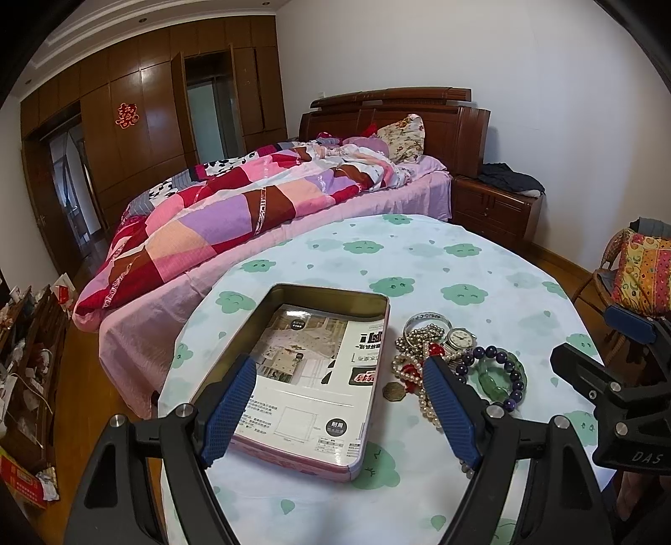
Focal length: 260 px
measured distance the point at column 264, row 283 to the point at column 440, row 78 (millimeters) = 1966
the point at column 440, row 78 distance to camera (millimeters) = 1299
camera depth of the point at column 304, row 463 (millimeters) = 154
